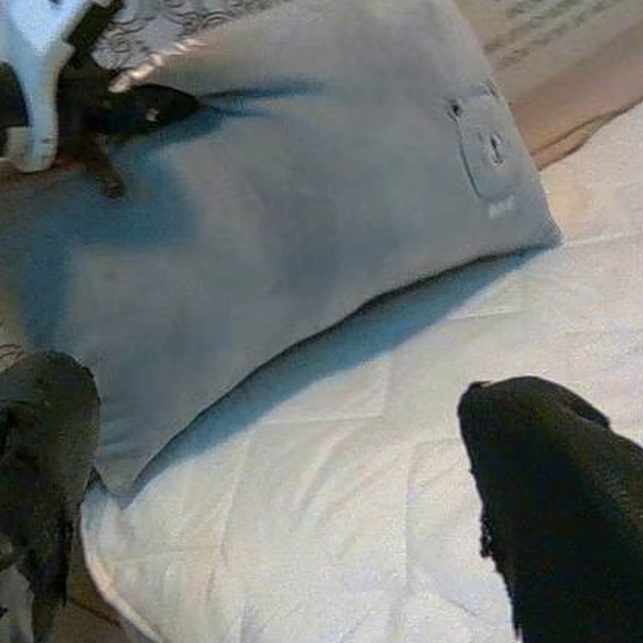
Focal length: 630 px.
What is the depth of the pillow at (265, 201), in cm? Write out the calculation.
True size ≈ 37.2 cm
Endpoints: (27, 340), (490, 71)
Size in pixels = sqrt((490 - 27)^2 + (340 - 71)^2) = 535 px
Distance from the camera = focal length * true size / size in pixels = 630 * 37.2 / 535 = 43.8 cm
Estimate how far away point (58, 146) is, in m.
0.353
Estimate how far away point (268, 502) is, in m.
0.385
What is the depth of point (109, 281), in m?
0.392
